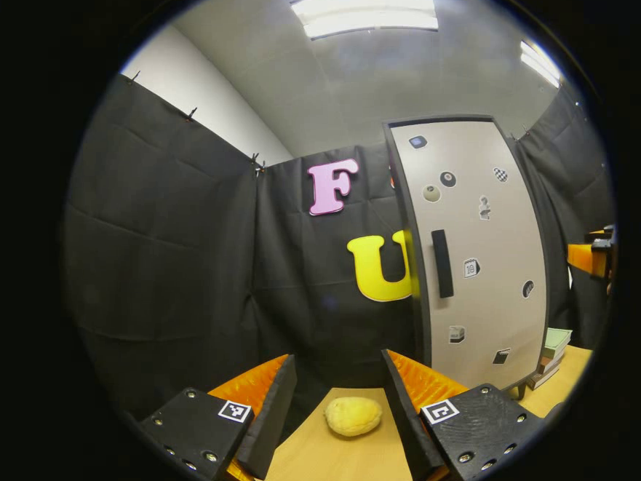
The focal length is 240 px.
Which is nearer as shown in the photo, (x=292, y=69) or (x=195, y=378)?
(x=195, y=378)

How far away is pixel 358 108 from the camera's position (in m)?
2.26

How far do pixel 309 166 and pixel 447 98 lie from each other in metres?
1.98

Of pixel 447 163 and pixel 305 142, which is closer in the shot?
pixel 447 163

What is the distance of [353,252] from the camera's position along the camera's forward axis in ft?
3.35

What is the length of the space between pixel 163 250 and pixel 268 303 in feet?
1.93

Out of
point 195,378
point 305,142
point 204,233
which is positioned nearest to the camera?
point 195,378

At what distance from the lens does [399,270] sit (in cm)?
93.8

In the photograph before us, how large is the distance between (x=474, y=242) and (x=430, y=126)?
1.309 feet

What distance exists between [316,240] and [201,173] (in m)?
0.76

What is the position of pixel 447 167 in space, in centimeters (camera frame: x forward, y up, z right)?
(51.1, 22.1, 32.9)

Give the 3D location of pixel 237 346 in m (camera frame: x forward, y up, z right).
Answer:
(0.974, -0.587, -0.417)

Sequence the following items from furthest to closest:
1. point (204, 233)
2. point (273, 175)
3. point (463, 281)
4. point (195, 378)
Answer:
point (273, 175), point (204, 233), point (195, 378), point (463, 281)

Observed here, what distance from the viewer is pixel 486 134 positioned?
486 millimetres

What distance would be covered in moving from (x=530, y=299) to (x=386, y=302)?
601 mm

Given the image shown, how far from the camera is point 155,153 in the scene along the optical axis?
2.630 feet

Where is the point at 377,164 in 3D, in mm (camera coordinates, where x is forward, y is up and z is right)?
(1161, 470, 301)

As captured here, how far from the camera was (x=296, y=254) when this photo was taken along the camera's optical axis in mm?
1143

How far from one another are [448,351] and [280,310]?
814 millimetres

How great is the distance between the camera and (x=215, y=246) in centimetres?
108.4

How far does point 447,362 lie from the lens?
0.42 meters

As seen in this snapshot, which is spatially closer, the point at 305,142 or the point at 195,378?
the point at 195,378

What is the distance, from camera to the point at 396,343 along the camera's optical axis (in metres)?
0.86
